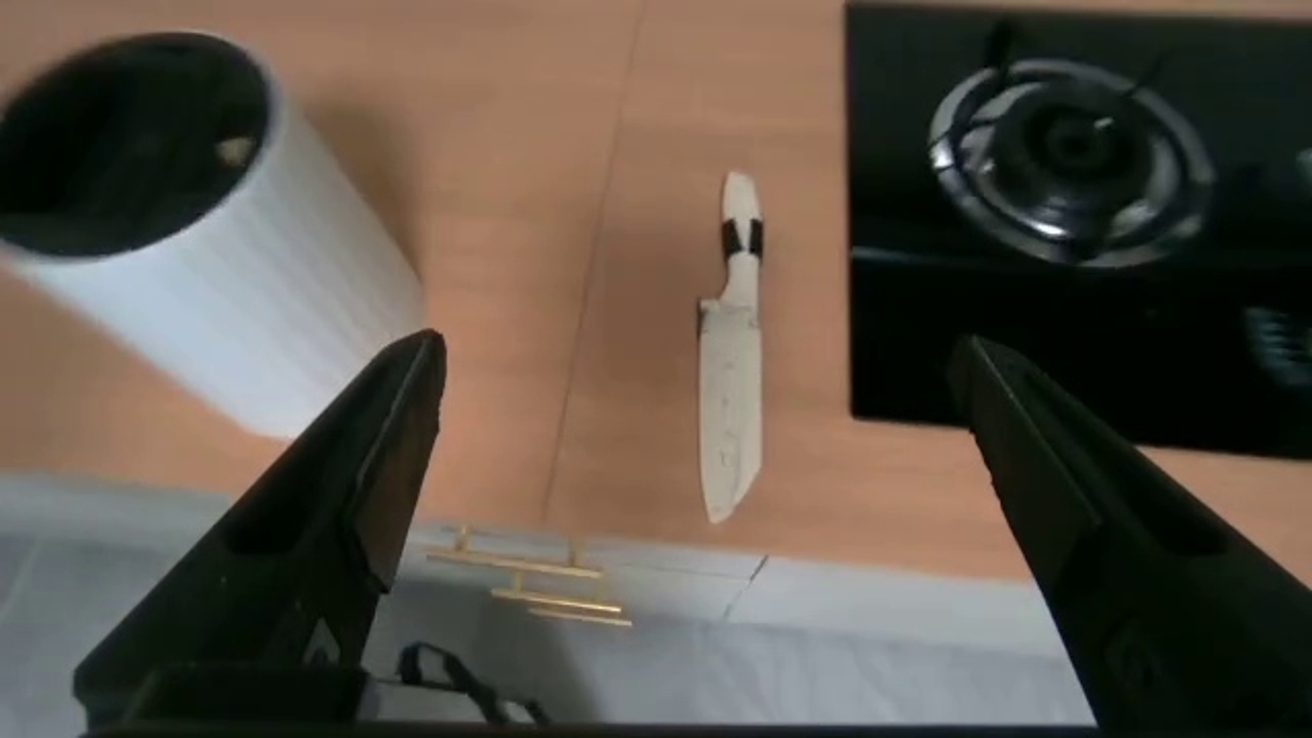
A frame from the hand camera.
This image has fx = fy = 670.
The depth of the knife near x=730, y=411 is 0.441m.
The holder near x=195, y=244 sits 0.285m from the camera.
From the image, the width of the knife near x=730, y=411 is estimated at 0.042m.
